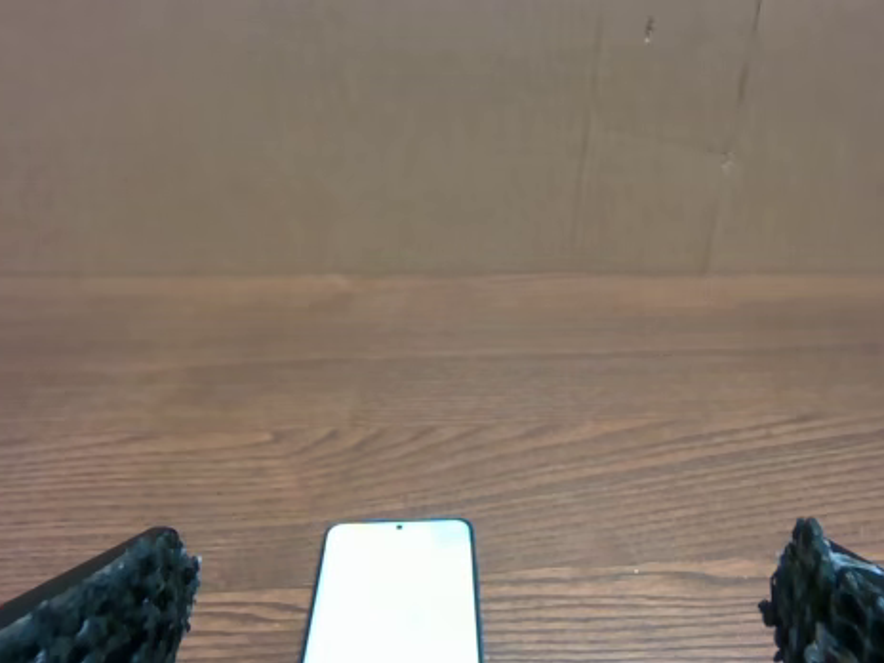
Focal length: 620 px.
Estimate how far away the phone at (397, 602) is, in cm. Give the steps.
True size ≈ 7.4 cm
Endpoints: (313, 602), (477, 602)
Size in pixels = 477 - 313 = 164 px
Depth = focal length · true size / size in pixels = 620 · 7.4 / 164 = 28.0 cm
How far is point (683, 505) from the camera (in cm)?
35.1
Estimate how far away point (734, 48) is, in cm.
56.0
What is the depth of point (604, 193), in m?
0.609
